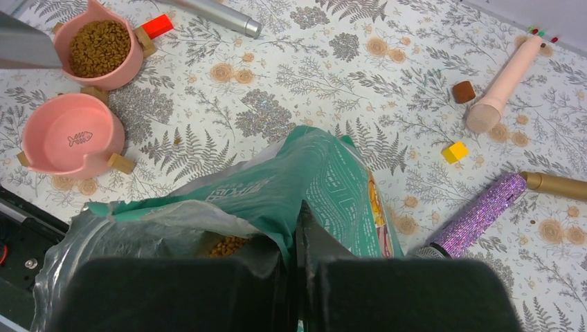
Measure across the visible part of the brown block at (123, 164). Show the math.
Real span ~ 3.8 cm
Edges: (110, 158), (132, 169)
Apparent span = sqrt((132 - 110)**2 + (169 - 158)**2) = 25 px
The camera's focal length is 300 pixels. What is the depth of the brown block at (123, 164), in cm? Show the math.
Distance from the camera = focal length * real span / apparent span = 300 * 3.8 / 25 = 45.6 cm
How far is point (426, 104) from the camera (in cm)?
53.0
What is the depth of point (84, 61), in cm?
48.0
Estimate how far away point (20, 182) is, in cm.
46.3
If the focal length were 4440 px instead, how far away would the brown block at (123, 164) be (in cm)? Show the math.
Distance from the camera = focal length * real span / apparent span = 4440 * 3.8 / 25 = 674.9 cm
